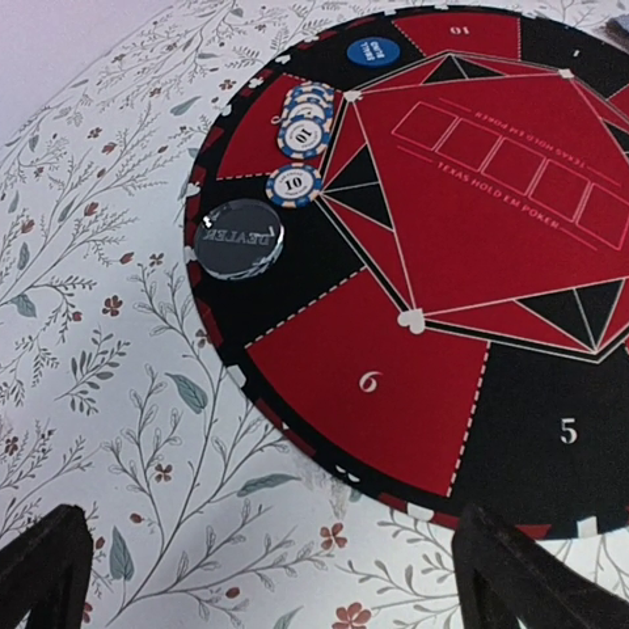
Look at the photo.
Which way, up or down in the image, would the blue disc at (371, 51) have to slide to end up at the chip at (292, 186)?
down

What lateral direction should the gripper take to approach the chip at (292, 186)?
right

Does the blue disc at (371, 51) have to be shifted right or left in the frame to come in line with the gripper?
left

